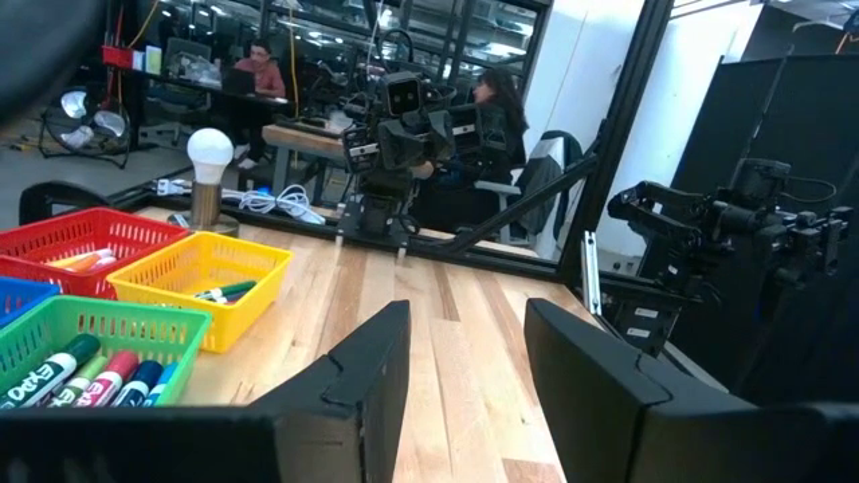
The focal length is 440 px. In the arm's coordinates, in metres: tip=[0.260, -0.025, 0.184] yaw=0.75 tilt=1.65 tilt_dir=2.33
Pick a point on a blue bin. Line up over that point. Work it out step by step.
Blue bin: pixel (22, 293)
Where the gripper would land: below the picture
Error right in the picture ≈ -0.302 m
Error up in the picture ≈ 0.204 m
Picture right, in the arm's axes = (cos(yaw), sin(yaw)) = (cos(0.75), sin(0.75)) = (0.732, 0.682)
Picture up, in the arm's axes = (-sin(yaw), cos(yaw)) = (-0.682, 0.732)
Move = error right × picture right + error up × picture up = -0.302 × (0.732, 0.682) + 0.204 × (-0.682, 0.732) = (-0.360, -0.057) m
New position = tip + move = (0.260, -0.025) + (-0.360, -0.057) = (-0.100, -0.082) m
Distance to move = √((-0.360)² + (-0.057)²) = 0.364 m
Lined up before the move (within 0.02 m)? 0.364 ≥ 0.02, so no
